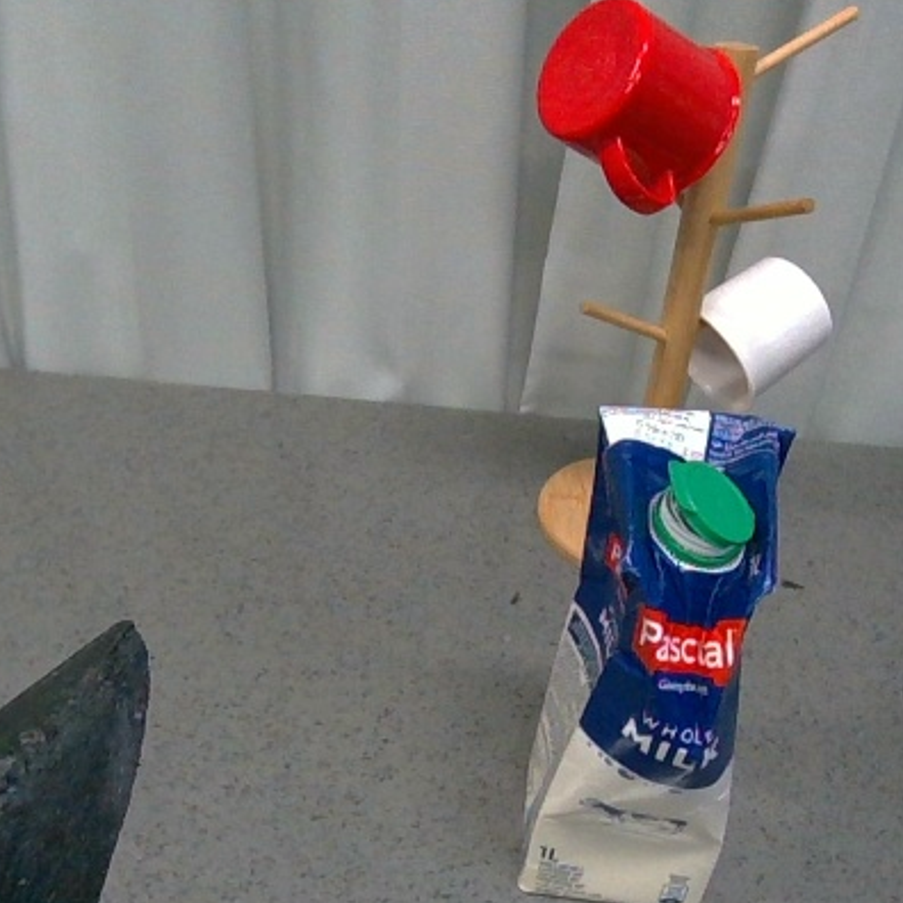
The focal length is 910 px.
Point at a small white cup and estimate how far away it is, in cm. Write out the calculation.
Position in the image: (765, 318)
Opposite edges: (716, 287), (787, 370)
Size in pixels = sqrt((787 - 716)**2 + (370 - 287)**2) = 109 px
Real size ~ 6.3 cm
Distance from the camera = focal length * real size / size in pixels = 910 * 6.3 / 109 = 52.6 cm
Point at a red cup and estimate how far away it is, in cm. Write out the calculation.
Position in the image: (648, 101)
Opposite edges: (567, 25), (713, 166)
Size in pixels = sqrt((713 - 567)**2 + (166 - 25)**2) = 203 px
Real size ~ 9.4 cm
Distance from the camera = focal length * real size / size in pixels = 910 * 9.4 / 203 = 42.1 cm
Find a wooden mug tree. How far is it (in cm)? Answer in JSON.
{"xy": [566, 489], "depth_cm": 61.1}
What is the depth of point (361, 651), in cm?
49.1
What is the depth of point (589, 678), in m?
0.35
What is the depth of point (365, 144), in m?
0.62
